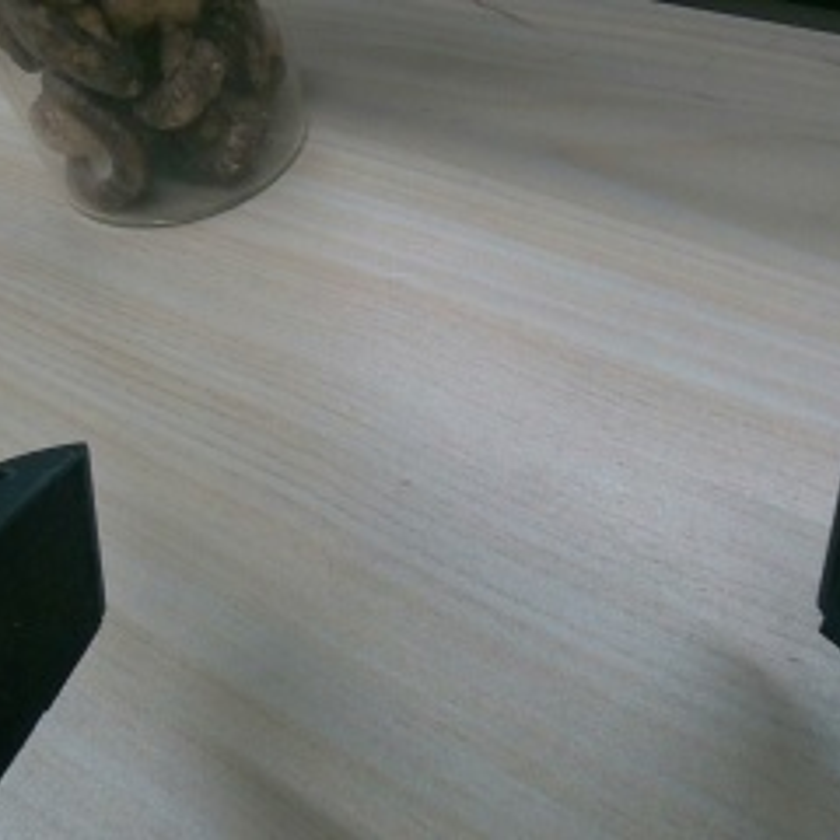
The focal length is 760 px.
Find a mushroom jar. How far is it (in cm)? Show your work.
Position in the image: (152, 85)
Edge pixels: (19, 112), (302, 112)
Apparent span = 302 - 19 = 283 px
Real span: about 6.2 cm
Distance = focal length * real span / apparent span = 760 * 6.2 / 283 = 16.7 cm
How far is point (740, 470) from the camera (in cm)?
12.4
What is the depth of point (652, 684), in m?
0.11
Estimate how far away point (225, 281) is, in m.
0.16
